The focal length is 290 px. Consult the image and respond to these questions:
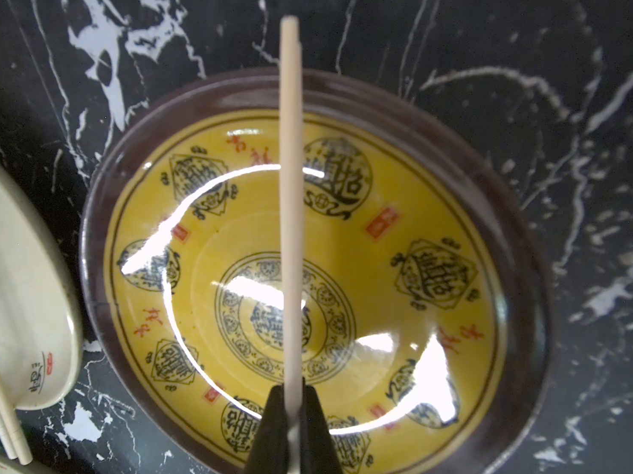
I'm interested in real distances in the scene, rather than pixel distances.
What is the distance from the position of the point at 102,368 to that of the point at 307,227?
142 millimetres

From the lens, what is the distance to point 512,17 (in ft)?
0.229

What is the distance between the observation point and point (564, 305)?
8.8 cm

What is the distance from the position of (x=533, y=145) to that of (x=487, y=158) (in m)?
0.011

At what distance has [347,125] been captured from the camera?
7.7 centimetres

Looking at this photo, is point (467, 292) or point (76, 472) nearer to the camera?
point (467, 292)

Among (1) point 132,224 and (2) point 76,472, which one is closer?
(1) point 132,224

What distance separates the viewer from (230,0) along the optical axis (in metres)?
0.078

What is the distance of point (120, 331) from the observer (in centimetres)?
11.3

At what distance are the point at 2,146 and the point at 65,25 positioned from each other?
5.8 cm

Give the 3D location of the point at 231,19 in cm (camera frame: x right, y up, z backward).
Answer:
(-2.4, 5.7, -8.0)

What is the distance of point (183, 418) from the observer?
0.394 ft

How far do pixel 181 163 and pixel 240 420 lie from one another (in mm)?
101

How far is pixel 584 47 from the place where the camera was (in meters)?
0.070

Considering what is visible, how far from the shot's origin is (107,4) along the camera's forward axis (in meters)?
0.084

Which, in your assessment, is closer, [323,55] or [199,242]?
[323,55]

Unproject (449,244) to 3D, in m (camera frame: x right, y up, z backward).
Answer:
(0.036, -0.002, -0.082)
